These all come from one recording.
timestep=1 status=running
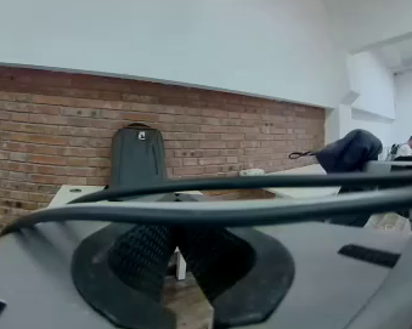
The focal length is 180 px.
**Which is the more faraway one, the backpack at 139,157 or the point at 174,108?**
the point at 174,108

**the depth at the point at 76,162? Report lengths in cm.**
91.7 cm

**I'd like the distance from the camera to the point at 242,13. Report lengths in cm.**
109.4 cm

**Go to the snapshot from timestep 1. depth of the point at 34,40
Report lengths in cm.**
52.3 cm

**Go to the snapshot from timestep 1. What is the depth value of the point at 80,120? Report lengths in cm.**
87.9 cm

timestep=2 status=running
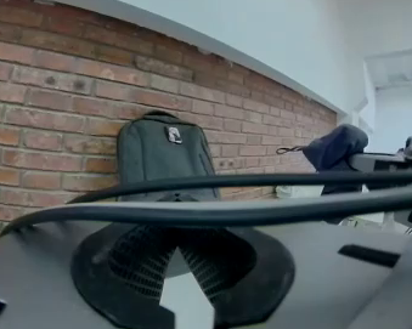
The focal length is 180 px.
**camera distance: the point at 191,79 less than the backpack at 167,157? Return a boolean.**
false

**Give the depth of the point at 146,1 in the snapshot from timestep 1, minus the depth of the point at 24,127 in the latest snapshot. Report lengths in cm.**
39.6 cm

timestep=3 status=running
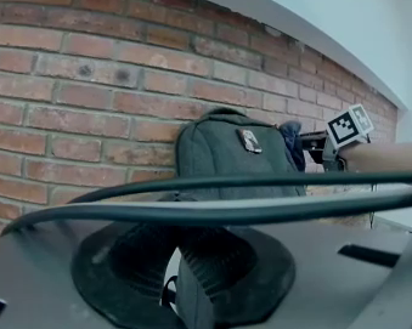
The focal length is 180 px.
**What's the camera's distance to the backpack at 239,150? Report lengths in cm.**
38.0 cm

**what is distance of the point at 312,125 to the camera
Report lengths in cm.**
68.9 cm

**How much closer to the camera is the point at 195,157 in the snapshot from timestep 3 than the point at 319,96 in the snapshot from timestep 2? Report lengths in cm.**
84.7 cm

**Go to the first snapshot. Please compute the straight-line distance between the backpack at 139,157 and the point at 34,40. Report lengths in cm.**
84.7 cm

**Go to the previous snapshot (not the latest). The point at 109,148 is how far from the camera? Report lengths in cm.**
52.2 cm

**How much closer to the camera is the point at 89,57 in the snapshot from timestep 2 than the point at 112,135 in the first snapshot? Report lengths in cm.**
58.5 cm

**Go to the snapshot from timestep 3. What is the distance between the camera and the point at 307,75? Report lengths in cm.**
61.8 cm

